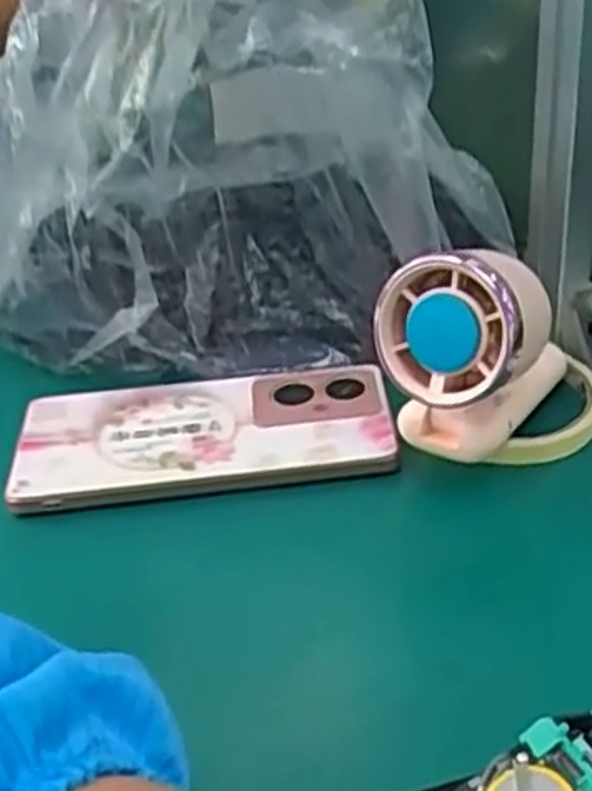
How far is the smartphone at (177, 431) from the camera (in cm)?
45.0
